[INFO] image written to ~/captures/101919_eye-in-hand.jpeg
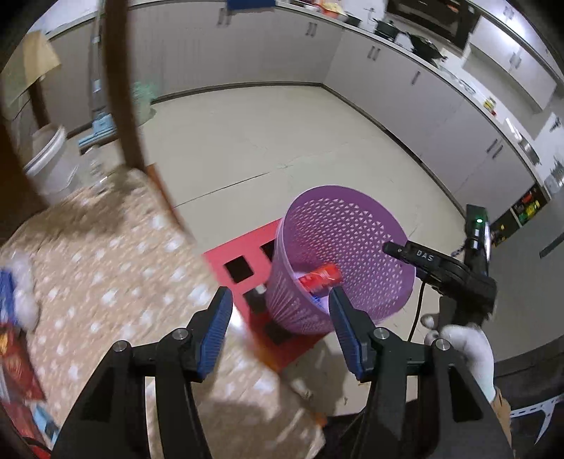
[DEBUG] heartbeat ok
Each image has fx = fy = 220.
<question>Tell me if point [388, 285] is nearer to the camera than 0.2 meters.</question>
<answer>Nope</answer>
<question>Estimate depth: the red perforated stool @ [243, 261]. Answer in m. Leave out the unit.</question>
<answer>0.486</answer>
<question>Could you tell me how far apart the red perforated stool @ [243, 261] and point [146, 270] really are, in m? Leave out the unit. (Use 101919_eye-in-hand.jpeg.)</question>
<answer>0.314</answer>
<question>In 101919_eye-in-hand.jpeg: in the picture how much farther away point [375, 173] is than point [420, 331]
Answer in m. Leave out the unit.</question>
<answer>0.470</answer>
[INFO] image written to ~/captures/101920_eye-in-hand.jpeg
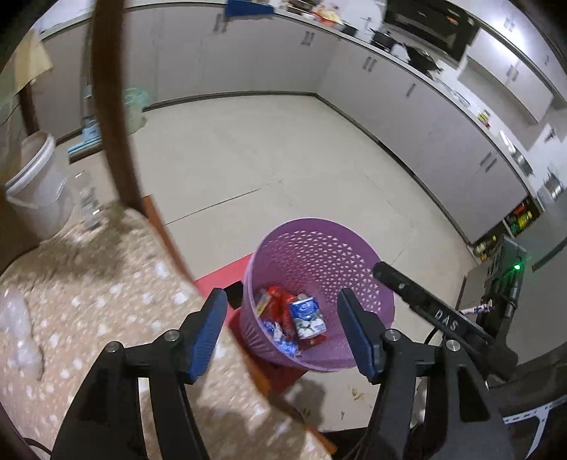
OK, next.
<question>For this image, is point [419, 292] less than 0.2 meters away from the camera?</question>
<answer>Yep</answer>
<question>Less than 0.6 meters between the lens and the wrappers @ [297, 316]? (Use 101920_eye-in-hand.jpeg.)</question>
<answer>Yep</answer>
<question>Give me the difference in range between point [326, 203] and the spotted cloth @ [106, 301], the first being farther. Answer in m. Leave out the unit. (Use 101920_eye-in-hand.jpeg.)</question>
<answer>0.832</answer>
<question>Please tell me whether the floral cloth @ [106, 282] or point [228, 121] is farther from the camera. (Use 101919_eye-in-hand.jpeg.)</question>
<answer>point [228, 121]</answer>
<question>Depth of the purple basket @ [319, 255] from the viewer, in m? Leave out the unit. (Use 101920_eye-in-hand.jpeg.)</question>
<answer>0.381</answer>
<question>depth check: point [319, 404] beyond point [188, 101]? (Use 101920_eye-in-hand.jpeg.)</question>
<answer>Nope</answer>
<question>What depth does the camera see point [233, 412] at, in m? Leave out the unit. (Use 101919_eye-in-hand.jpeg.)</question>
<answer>0.129</answer>
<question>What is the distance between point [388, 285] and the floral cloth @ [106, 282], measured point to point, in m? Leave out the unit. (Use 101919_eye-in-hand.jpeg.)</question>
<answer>0.344</answer>
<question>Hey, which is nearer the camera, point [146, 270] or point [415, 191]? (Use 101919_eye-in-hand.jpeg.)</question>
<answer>point [146, 270]</answer>
